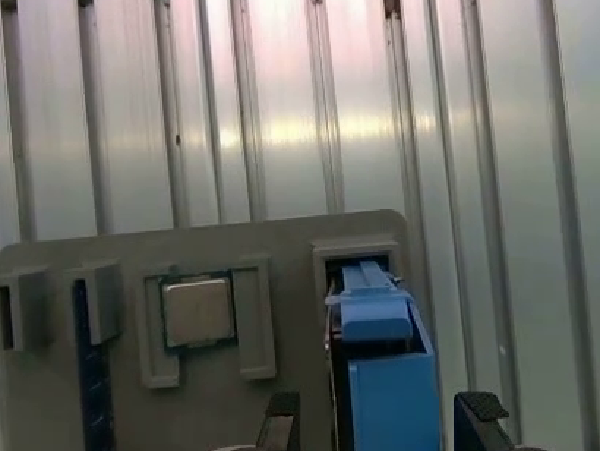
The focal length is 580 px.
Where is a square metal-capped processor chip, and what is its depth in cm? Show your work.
Position in the image: (196, 303)
Edge pixels: (165, 314), (232, 310)
Size in the image = sqrt((232 - 165)^2 + (314 - 310)^2) = 67 px
Real size ≈ 3.2 cm
Depth = focal length * real size / size in the image = 580 * 3.2 / 67 = 27.7 cm
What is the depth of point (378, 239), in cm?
28.8
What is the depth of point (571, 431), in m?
0.298
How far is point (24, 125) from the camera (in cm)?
30.4
